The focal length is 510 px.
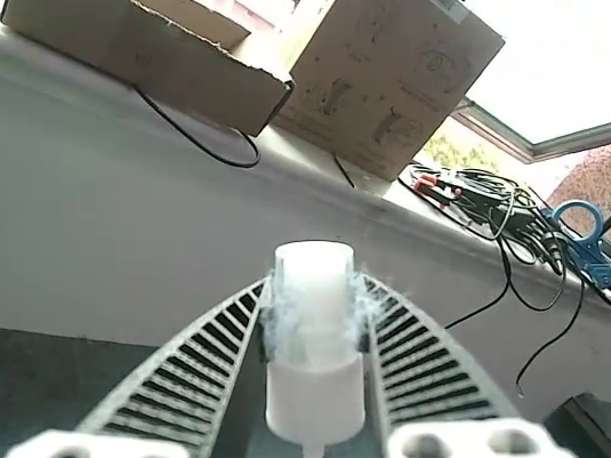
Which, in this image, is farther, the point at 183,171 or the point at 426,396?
the point at 183,171

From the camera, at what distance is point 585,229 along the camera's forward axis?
0.881 m

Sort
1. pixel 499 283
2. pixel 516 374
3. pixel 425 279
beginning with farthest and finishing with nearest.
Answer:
pixel 516 374 → pixel 499 283 → pixel 425 279

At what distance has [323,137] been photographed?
1.704 ft

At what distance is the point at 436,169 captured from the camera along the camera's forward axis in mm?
725

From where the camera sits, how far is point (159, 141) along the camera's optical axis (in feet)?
1.360

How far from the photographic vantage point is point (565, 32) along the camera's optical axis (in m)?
0.926

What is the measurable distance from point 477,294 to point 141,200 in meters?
0.495

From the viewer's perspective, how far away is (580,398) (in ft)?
3.676

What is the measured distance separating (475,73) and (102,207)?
0.385 m

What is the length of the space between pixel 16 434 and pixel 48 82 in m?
0.274

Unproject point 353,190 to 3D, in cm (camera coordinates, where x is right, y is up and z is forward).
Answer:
(4.6, 3.8, 49.8)

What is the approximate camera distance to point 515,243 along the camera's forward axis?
70.4 cm

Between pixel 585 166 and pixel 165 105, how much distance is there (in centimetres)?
125.9

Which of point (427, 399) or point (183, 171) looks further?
point (183, 171)

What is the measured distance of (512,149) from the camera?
129.0cm

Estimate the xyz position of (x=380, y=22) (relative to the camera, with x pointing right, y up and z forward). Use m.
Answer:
(0.068, 0.186, 0.462)

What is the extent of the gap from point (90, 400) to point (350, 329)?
1.407ft

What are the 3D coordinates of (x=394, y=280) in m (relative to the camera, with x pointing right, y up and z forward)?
(0.111, -0.064, 0.645)

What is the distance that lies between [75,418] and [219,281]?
177 millimetres

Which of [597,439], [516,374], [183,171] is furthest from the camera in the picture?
[597,439]

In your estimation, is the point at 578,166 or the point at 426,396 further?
the point at 578,166

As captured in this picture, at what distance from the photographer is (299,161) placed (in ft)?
1.510
